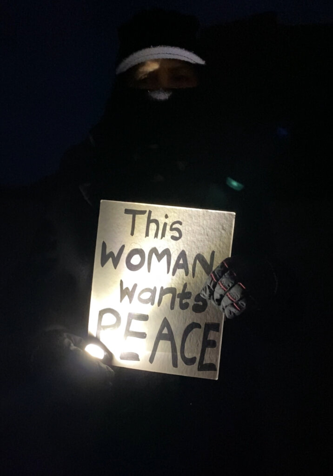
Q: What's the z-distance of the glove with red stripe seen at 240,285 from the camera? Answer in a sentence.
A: The depth of the glove with red stripe seen at 240,285 is 95.3 cm.
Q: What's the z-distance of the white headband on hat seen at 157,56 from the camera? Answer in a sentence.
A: The depth of the white headband on hat seen at 157,56 is 97.6 cm.
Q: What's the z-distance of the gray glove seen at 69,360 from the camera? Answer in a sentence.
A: The depth of the gray glove seen at 69,360 is 104.6 cm.
